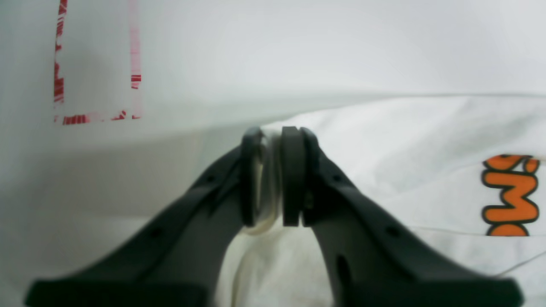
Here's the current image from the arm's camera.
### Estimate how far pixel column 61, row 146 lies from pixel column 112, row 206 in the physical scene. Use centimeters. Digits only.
8.0

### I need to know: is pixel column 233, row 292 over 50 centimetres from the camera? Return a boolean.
False

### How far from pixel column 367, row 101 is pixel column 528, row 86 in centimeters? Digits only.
14.4

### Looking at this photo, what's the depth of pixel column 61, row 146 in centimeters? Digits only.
21.9

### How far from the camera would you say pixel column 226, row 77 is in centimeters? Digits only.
22.2

